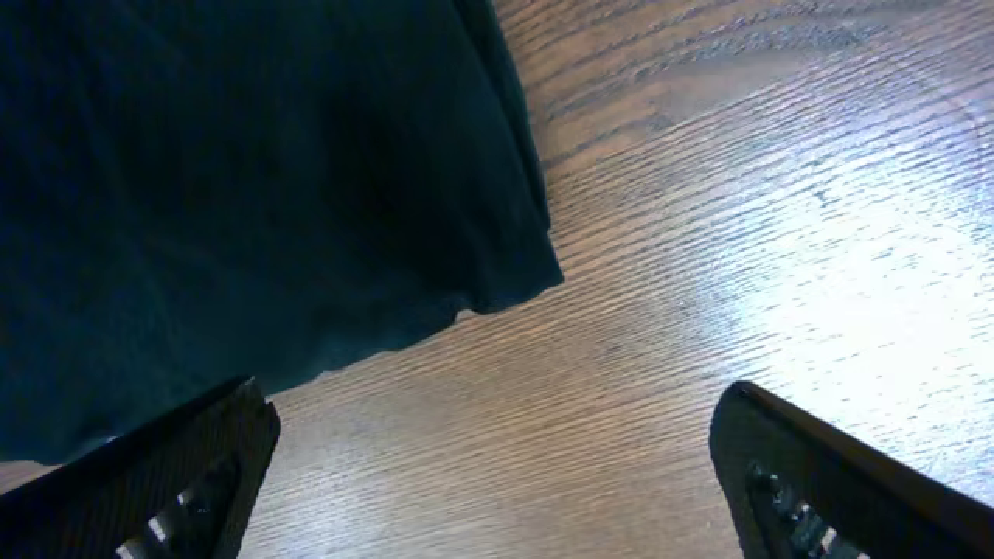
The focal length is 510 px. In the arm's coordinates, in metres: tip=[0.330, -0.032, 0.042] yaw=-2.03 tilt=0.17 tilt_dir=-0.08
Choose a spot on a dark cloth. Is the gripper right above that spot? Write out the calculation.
Dark cloth: at (274, 191)
Going straight down, the gripper lands at: (505, 345)
Gap right in the picture ≈ -0.062 m
Gap up in the picture ≈ 0.045 m
Picture right, in the arm's axes = (cos(yaw), sin(yaw)) = (cos(-2.03), sin(-2.03)) = (-0.443, -0.896)
Picture up, in the arm's axes = (-sin(yaw), cos(yaw)) = (0.896, -0.443)
Move = gap right × picture right + gap up × picture up = -0.062 × (-0.443, -0.896) + 0.045 × (0.896, -0.443) = (0.068, 0.036) m
New position = tip + move = (0.330, -0.032) + (0.068, 0.036) = (0.398, 0.004) m
Length of the move = √(0.068² + 0.036²) = 0.077 m
Lined up (within 0.02 m)? 0.077 ≥ 0.02, so no
